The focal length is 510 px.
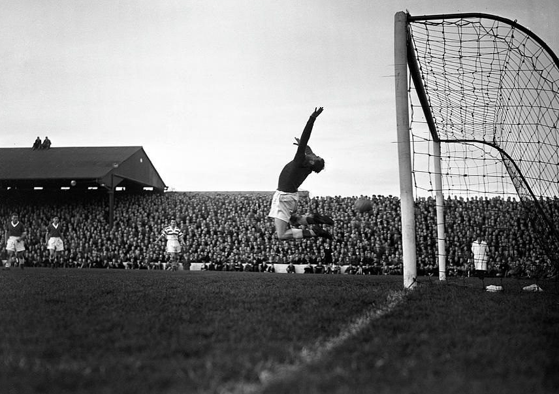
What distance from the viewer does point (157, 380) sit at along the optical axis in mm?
2637

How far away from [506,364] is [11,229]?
16683mm

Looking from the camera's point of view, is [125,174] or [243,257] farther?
[125,174]

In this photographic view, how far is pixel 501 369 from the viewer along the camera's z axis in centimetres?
289

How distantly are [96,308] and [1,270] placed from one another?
11.2 meters

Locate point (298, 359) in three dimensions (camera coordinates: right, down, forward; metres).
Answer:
(0.11, 0.99, 3.12)

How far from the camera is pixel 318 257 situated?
19022 mm

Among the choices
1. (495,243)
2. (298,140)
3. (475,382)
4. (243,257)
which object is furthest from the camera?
(243,257)

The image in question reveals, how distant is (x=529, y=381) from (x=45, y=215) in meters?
26.5

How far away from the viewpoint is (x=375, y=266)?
1756cm

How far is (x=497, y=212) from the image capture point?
17.1m

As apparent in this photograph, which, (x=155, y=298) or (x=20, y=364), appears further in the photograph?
(x=155, y=298)

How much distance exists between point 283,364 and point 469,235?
15.6m

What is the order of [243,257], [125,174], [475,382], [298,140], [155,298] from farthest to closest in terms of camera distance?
[125,174] → [243,257] → [298,140] → [155,298] → [475,382]

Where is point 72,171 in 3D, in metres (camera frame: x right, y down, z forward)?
(-10.20, -1.25, 25.15)

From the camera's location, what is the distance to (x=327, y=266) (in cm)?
1840

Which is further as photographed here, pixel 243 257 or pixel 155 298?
pixel 243 257

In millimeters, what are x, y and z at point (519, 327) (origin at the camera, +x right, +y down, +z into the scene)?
(2005, 1086, 4279)

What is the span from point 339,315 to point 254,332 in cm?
116

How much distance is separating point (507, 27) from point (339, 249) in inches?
471

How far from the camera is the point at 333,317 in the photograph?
15.5 ft

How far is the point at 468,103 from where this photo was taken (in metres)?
10.2

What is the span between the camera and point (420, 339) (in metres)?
3.76
